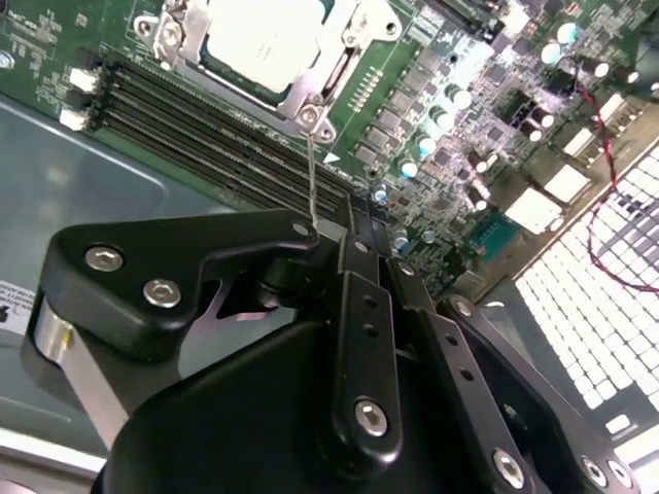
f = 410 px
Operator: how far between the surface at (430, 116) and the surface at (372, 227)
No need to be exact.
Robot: 9 centimeters
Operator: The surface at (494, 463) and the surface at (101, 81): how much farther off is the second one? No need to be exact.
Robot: 12 centimeters
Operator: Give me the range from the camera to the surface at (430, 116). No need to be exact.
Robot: 20 centimeters
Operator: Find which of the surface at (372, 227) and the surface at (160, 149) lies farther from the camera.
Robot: the surface at (160, 149)
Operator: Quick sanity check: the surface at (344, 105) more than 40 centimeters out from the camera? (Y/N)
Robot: N
